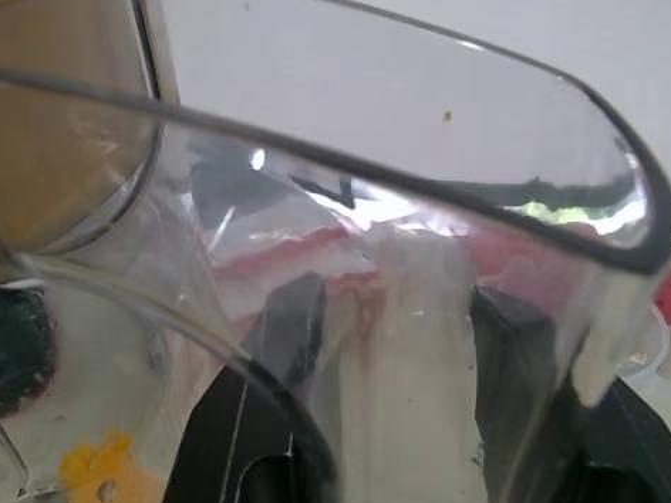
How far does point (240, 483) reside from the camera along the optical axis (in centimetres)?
5.9

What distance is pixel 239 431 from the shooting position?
6.6 centimetres

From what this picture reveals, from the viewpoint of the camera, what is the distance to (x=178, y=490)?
0.058 meters

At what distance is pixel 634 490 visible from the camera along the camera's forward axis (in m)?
0.062

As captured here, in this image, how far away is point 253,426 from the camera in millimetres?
67

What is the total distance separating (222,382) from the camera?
0.242ft
